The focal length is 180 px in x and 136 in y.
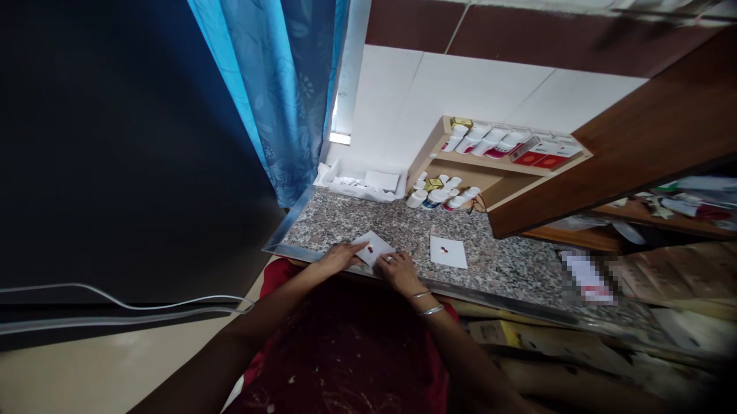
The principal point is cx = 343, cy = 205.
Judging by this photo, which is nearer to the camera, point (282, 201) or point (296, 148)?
point (296, 148)

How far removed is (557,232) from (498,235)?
13.6cm

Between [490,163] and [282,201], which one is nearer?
[490,163]

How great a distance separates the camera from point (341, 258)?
40.8 centimetres

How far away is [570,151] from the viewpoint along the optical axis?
0.39 m

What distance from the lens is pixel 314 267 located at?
391mm

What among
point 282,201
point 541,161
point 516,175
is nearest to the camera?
point 541,161

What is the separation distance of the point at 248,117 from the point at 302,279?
56.9cm

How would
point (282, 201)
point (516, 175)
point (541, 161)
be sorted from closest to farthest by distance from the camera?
point (541, 161) → point (516, 175) → point (282, 201)

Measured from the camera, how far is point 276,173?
664 millimetres

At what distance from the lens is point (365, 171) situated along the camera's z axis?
669mm

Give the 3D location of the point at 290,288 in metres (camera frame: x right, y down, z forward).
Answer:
(-0.101, 0.211, 0.350)

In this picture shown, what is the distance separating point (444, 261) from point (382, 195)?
0.978 ft

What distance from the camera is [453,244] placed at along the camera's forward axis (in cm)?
52.4

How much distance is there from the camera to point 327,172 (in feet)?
2.01

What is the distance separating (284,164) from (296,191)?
0.604ft

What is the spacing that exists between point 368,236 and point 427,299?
0.22m

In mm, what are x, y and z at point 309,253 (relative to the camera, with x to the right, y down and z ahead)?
(-88, 167, 476)

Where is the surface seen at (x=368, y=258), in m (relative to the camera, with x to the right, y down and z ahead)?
(0.065, 0.180, 0.468)

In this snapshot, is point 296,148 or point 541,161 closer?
point 541,161

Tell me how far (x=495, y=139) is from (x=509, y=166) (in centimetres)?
11.2

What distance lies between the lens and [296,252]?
0.47 metres

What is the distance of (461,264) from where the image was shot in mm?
486
